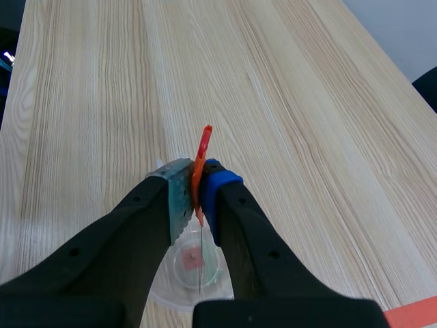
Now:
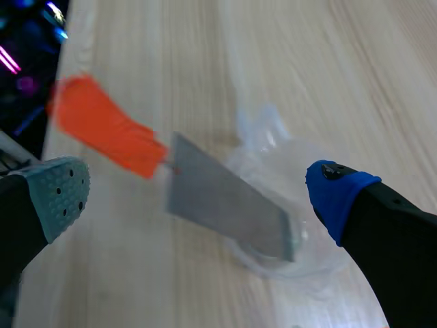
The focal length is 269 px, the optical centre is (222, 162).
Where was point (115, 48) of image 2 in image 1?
[55, 103]
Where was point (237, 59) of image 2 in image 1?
[169, 106]
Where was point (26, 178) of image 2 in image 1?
on the gripper
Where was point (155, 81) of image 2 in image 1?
[92, 133]
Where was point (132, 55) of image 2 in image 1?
[71, 109]
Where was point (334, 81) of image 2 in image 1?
[254, 119]
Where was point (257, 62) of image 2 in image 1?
[186, 107]
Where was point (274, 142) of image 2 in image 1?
hidden
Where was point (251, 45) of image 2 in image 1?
[181, 92]
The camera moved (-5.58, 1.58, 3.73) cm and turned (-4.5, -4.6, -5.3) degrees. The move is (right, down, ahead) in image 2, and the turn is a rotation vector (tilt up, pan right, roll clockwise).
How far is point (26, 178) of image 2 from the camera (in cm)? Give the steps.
Same point in image 1: it moves with the camera, so can't triangulate
Depth by eye ≈ 8.1 cm
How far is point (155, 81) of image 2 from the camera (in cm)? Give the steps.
Same point in image 1: (92, 133)
Lens distortion: small
With the camera's turn undone = (92, 133) rotated by (4.5, 4.6, 5.3) degrees = (120, 102)
Parallax in x = 120 - 155 = -35 px
Pixels from centre = 120 - 222 = -102 px
Depth = (focal length · move right - pixels from centre · move ahead) / parallax = (269 · (-5.58) - (-102) · 3.73) / (-35) = (-1501.02 - (-380.46)) / (-35) = -1120.56 / (-35) = 32.0 cm
